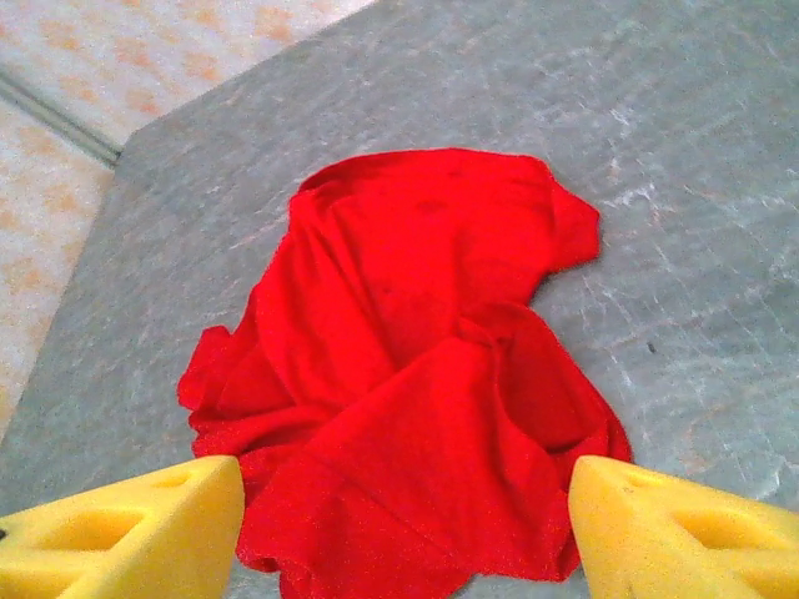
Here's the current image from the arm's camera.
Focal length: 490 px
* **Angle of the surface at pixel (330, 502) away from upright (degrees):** 36°
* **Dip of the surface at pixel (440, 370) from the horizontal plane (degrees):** 19°
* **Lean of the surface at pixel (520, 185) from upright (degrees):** 84°
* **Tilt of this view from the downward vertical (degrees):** 40°
